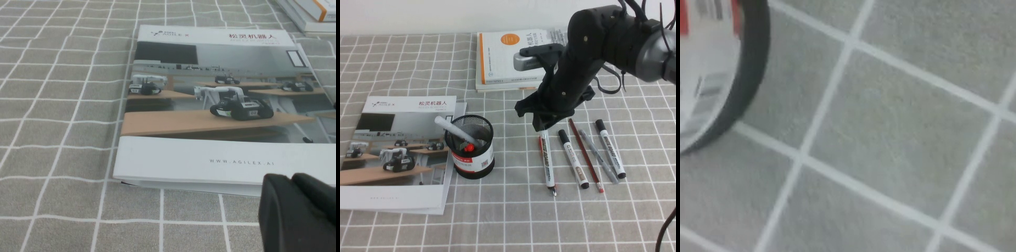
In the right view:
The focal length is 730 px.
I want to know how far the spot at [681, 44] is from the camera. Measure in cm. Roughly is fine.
16 centimetres

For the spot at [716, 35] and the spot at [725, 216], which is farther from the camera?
The spot at [725, 216]

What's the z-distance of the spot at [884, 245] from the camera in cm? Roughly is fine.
23 centimetres

